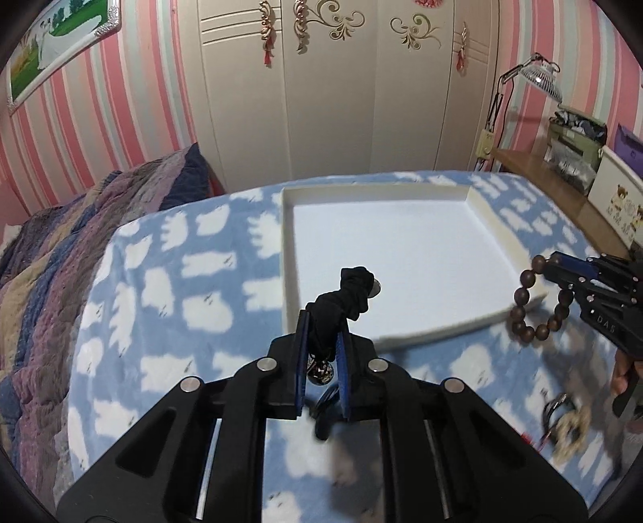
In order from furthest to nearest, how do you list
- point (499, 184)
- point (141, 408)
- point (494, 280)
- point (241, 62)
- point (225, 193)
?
point (225, 193)
point (241, 62)
point (499, 184)
point (494, 280)
point (141, 408)

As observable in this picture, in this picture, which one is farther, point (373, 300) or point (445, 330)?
point (373, 300)

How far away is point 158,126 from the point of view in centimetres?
119.8

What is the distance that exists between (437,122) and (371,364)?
135.6 cm

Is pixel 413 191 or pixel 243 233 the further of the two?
pixel 413 191

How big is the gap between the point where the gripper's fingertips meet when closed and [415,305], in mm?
164

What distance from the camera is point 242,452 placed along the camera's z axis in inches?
1.57

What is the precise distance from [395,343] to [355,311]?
11.1 cm

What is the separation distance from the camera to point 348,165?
1.16m

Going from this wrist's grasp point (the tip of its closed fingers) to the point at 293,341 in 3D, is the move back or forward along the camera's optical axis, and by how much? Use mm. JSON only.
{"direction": "back", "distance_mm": 43}

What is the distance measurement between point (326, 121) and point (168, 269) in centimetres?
95.0

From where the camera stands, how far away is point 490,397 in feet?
0.58

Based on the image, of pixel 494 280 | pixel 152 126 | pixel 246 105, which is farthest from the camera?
pixel 152 126

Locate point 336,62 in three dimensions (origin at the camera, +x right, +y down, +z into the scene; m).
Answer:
(0.063, -0.788, 0.785)

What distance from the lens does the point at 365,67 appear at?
0.82 metres

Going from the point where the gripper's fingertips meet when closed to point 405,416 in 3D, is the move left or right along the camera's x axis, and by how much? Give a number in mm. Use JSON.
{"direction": "right", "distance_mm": 22}

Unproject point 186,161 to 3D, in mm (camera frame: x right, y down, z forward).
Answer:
(-619, -437, 962)

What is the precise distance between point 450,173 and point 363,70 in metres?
0.71

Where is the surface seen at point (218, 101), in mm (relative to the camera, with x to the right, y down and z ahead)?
(-414, -622, 790)

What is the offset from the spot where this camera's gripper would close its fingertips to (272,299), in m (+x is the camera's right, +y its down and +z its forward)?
(-0.052, 0.012, 0.130)

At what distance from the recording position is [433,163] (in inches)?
48.79

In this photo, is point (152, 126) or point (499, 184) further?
point (152, 126)

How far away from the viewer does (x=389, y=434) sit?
0.152 feet

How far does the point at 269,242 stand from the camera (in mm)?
320

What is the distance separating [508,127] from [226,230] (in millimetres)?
1566

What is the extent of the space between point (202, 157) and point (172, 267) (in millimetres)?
854

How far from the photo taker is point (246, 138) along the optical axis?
0.95 meters
